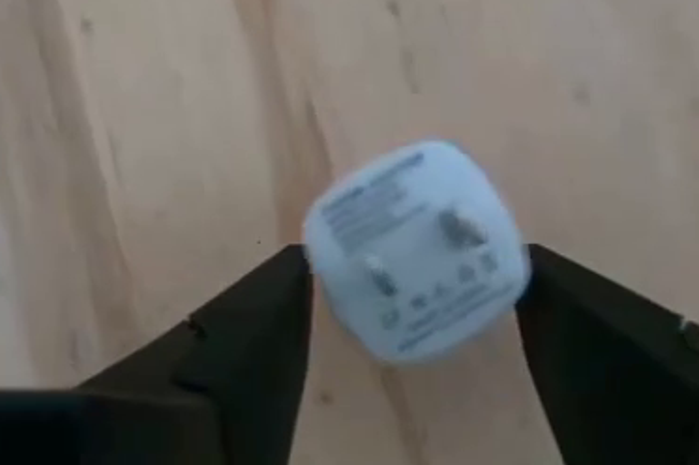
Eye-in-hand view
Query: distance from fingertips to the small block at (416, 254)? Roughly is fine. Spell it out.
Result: two centimetres
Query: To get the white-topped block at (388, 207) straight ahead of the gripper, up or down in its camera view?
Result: up
